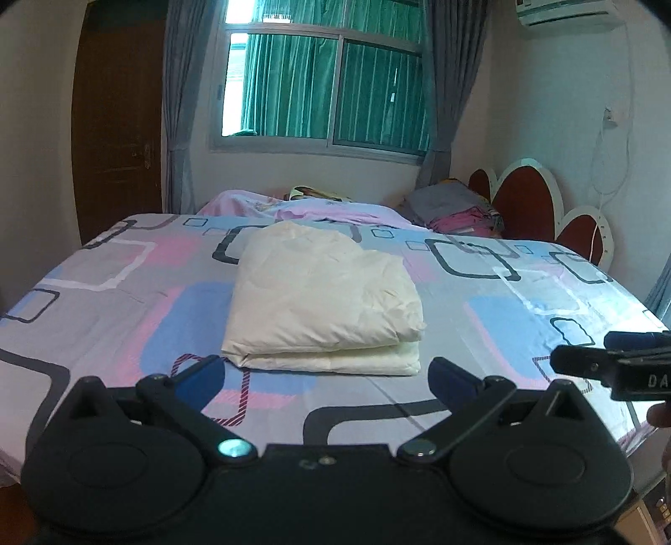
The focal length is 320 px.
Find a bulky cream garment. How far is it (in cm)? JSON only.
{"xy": [318, 301], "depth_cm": 39.7}
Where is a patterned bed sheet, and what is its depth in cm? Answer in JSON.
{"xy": [141, 301], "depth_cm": 49.1}
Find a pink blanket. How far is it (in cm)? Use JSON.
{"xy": [236, 201], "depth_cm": 140.4}
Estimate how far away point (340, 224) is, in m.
0.995
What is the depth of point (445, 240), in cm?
99.7
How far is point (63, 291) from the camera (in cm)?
47.0
